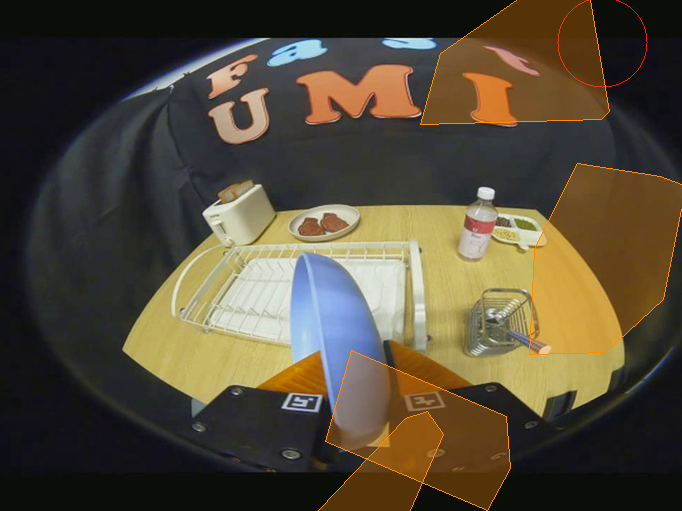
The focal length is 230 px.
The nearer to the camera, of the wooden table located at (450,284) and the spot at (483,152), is the wooden table located at (450,284).
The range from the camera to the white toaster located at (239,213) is 21.4 in.
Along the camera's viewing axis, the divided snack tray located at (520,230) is 17.9 in out.
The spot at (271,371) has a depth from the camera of 12.2 in.
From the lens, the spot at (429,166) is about 22.6 in away.
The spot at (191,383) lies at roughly 11.8 in from the camera.
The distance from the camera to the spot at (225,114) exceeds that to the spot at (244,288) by 3.1 in.
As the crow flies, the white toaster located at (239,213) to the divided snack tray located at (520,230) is 28.1 in.
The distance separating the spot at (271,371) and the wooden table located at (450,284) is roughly 14.2 in.
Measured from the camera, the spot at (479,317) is 10.3 in away.
